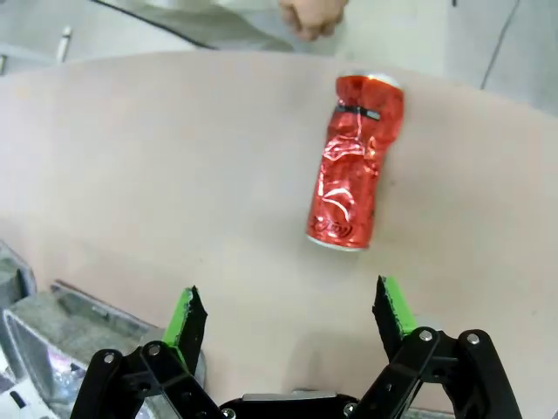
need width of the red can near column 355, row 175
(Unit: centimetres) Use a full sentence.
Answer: The true width of the red can near column 355, row 175 is 4.4 centimetres.
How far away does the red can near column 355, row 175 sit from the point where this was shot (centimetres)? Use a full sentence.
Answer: Seen from the camera, the red can near column 355, row 175 lies at a depth of 20.9 centimetres.
